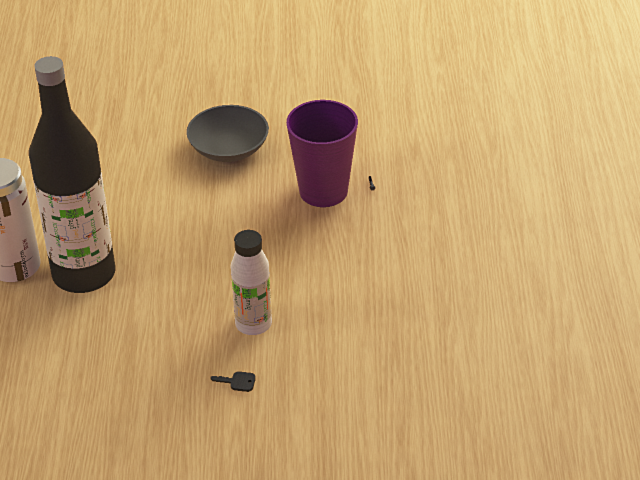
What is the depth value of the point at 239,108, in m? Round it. Around 2.0 m.
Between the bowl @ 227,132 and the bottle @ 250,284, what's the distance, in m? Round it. Around 0.4 m.
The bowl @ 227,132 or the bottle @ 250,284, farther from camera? The bowl.
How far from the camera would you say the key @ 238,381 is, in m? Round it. Around 1.7 m.
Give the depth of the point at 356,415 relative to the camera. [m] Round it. Around 1.6 m.
